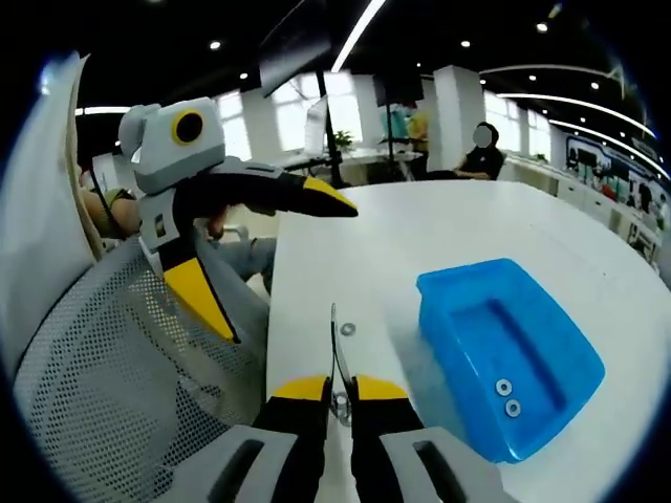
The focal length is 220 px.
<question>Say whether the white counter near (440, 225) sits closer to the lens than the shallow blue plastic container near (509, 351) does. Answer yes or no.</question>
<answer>No.</answer>
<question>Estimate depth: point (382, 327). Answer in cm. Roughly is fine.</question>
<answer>21cm.</answer>
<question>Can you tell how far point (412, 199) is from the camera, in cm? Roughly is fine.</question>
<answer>56cm.</answer>
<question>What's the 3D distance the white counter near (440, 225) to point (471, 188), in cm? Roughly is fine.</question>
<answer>43cm.</answer>
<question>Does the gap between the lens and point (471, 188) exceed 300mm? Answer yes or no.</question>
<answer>Yes.</answer>
